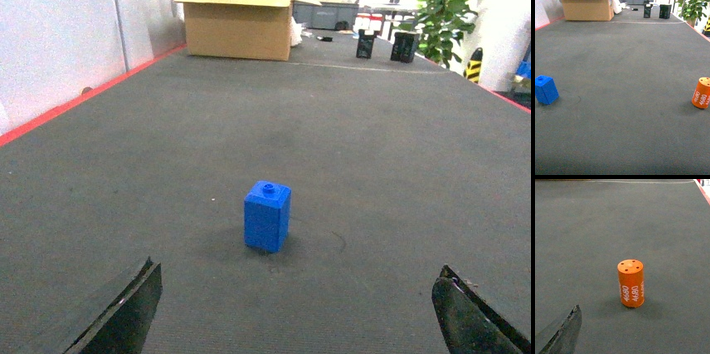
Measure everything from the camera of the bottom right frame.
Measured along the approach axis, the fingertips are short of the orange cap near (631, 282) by 216 millimeters.
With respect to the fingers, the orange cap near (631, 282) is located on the left.
